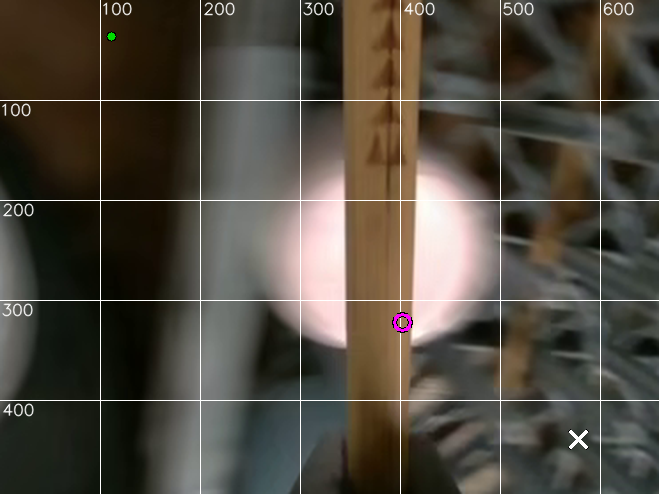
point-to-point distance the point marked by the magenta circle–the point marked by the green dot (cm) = 18.7
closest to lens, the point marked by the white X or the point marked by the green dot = point marked by the green dot
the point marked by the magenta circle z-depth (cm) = 8.2
